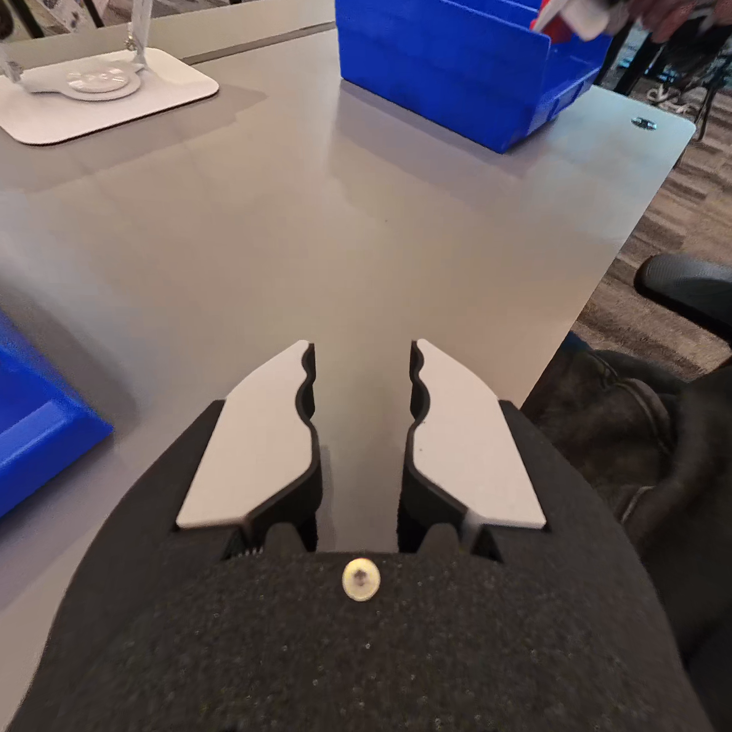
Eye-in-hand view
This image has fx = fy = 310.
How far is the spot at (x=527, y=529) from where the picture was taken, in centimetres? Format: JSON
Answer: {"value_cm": 6.0}
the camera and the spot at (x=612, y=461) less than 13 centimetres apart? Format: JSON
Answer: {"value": false}
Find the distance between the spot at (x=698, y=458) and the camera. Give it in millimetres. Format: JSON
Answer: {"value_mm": 217}
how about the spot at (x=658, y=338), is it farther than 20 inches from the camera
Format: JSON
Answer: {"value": true}
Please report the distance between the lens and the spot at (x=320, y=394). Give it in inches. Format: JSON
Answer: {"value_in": 7.8}
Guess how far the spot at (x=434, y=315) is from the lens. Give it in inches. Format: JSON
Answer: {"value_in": 9.4}
